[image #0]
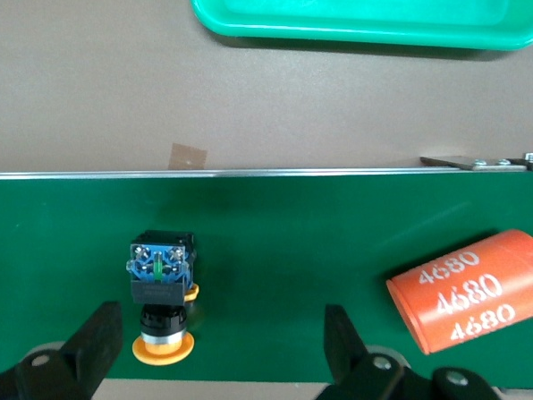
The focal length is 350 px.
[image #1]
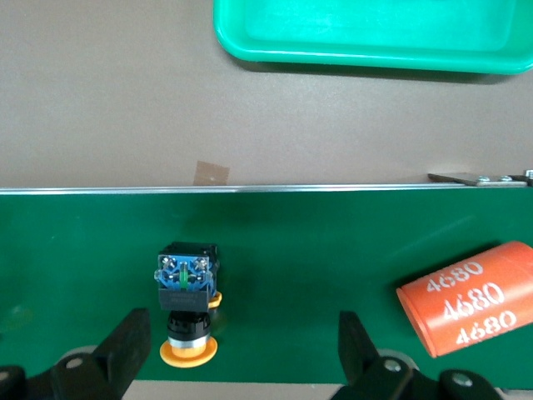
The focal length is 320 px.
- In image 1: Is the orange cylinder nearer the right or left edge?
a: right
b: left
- a
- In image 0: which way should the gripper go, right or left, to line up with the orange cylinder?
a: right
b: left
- a
